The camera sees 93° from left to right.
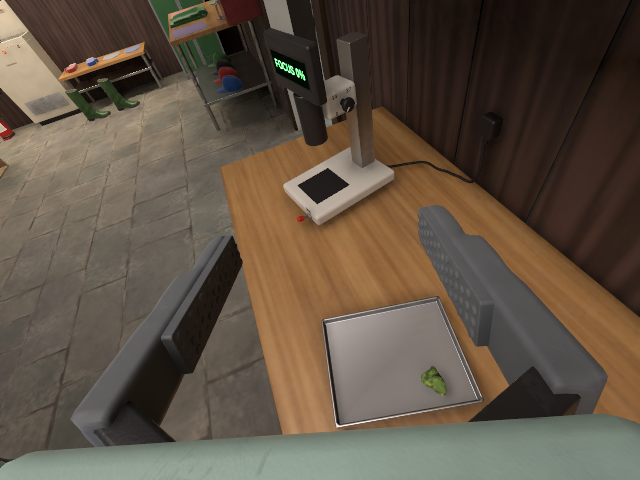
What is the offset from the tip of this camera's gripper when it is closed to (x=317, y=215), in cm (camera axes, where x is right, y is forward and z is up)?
(-0.8, 50.9, 5.1)

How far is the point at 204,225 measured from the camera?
2.129m

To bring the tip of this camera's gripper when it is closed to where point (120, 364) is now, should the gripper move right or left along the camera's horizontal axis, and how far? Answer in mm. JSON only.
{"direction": "left", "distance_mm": 53}

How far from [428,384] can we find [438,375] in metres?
0.018

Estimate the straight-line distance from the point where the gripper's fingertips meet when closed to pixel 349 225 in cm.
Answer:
52.5

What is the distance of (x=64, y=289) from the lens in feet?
6.522

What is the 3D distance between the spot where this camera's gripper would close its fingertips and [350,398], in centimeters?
38.2

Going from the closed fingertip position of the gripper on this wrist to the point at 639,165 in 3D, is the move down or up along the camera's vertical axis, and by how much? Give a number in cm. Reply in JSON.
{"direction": "up", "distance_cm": 8.9}

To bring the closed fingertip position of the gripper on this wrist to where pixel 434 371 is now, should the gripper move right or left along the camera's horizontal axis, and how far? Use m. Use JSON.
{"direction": "right", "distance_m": 0.154}

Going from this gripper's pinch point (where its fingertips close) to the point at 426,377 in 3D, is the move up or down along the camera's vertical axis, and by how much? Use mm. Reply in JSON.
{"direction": "down", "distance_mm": 190}

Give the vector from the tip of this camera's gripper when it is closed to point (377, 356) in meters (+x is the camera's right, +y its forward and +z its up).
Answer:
(0.086, 0.332, -0.181)

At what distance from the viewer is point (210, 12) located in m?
2.776

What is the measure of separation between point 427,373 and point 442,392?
0.099 ft

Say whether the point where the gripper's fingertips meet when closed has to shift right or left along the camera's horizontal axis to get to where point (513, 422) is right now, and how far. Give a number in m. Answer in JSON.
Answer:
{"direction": "right", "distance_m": 0.021}

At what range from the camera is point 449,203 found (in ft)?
2.102

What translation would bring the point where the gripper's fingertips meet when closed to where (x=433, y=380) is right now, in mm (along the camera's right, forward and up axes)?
(153, 278, -193)

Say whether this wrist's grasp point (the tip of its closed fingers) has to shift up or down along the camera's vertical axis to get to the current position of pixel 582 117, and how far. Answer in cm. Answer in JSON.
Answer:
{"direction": "up", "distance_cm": 16.4}

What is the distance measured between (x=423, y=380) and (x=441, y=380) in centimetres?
2.3

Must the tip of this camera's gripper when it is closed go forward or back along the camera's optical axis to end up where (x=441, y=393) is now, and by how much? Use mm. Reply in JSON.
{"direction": "forward", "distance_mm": 277}

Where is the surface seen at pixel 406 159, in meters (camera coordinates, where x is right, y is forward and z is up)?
(0.217, 0.759, 0.202)
